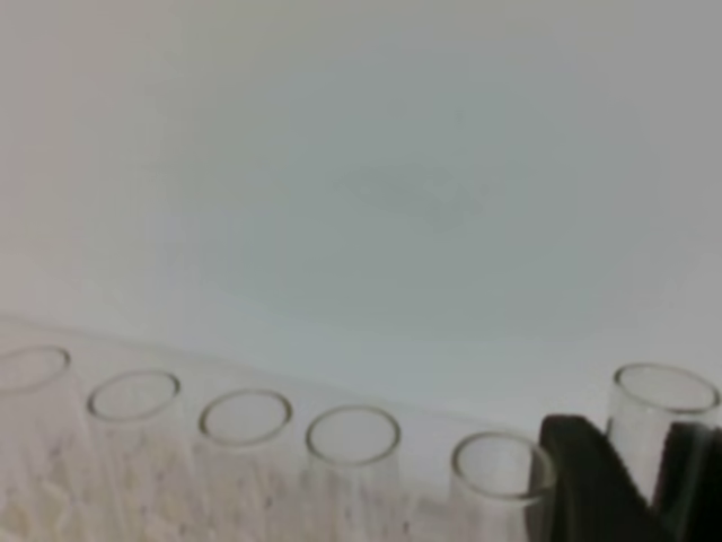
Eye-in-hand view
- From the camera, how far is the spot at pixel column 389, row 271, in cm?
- 36.7 centimetres
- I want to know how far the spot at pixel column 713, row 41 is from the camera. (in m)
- 0.278 metres
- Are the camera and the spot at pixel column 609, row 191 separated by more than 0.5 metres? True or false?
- False
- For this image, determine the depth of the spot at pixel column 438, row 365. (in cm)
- 38.0 centimetres
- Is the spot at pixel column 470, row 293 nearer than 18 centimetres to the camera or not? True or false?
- False
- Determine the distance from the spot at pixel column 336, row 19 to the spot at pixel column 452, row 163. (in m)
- 0.087 metres
